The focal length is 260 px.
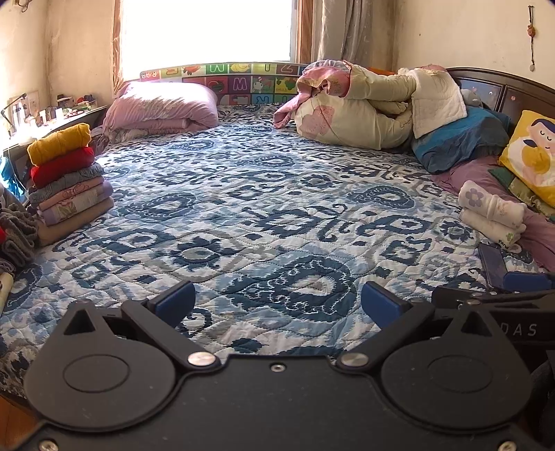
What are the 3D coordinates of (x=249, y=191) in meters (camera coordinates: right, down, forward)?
(-0.077, -0.083, 0.664)

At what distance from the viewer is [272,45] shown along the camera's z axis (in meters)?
1.664

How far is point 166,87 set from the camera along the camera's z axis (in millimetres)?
1240

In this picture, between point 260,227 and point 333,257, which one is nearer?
point 333,257

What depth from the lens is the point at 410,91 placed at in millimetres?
940

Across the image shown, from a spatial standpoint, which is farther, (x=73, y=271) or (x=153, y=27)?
(x=153, y=27)

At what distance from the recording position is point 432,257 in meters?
0.455

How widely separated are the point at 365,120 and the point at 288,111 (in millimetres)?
474

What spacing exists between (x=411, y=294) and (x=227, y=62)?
5.951 feet

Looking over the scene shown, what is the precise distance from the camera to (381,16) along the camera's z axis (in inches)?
57.89

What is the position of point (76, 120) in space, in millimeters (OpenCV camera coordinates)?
(-1349, -687, 1227)

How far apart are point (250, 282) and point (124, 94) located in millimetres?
1355

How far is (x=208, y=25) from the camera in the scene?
146.2 centimetres

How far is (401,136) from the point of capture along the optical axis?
0.980m

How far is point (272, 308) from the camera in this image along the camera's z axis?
36.0 cm

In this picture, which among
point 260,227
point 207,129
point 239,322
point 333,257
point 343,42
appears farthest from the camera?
point 343,42

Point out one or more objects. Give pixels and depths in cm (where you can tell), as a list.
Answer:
- pink folded quilt (163, 107): 116.6 cm
- cream bundled duvet (364, 104): 94.9 cm
- cluttered desk (51, 115)
- blue-patterned bedspread (264, 208): 59.4 cm
- dark phone (492, 264): 42.0 cm

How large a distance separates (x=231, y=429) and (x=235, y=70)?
1950mm
